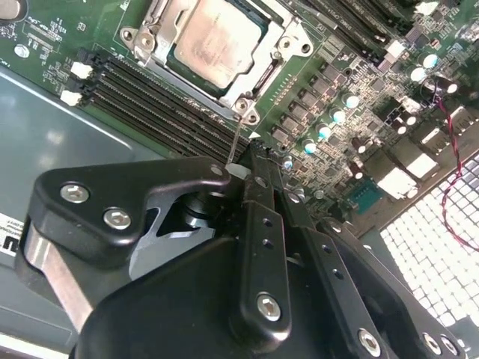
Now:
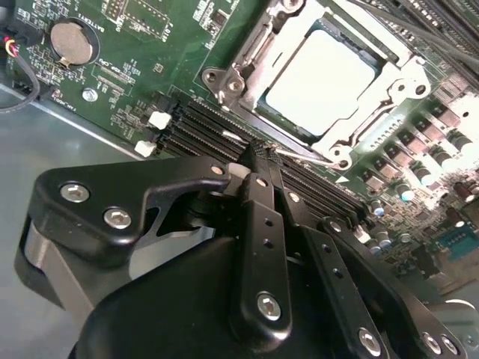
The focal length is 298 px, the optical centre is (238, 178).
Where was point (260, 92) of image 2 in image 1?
[168, 47]
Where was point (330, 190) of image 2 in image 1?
[245, 145]
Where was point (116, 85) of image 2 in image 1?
[45, 42]
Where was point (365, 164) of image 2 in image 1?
[272, 120]
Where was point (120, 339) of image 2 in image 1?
on the gripper
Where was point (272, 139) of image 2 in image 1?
[187, 95]
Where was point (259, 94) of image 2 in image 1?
[167, 49]
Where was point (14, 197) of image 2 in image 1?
out of view
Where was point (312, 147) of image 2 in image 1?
[220, 101]
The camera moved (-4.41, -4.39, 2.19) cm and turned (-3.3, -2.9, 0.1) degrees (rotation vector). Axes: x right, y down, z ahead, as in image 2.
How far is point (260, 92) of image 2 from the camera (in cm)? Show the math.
Match in image 1: (168, 47)
Lens distortion: small
With the camera's turn undone = (168, 47) rotated by (3.3, 2.9, -0.1) degrees = (182, 28)
Parallax in x = 182 - 260 = -78 px
Pixels from centre = 182 - 238 = -56 px
Depth = (focal length * move right - pixels from centre * move ahead) / parallax = (298 * (-4.41) - (-56) * 2.19) / (-78) = (-1314.18 - (-122.64)) / (-78) = -1191.54 / (-78) = 15.3 cm
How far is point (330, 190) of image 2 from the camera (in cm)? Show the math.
Match in image 1: (245, 145)
Lens distortion: small
With the camera's turn undone = (245, 145) rotated by (3.3, 2.9, -0.1) degrees = (260, 127)
Parallax in x = 260 - 330 = -70 px
Pixels from centre = 260 - 238 = 22 px
Depth = (focal length * move right - pixels from centre * move ahead) / parallax = (298 * (-4.41) - 22 * 2.19) / (-70) = (-1314.18 - 48.18) / (-70) = -1362.36 / (-70) = 19.5 cm
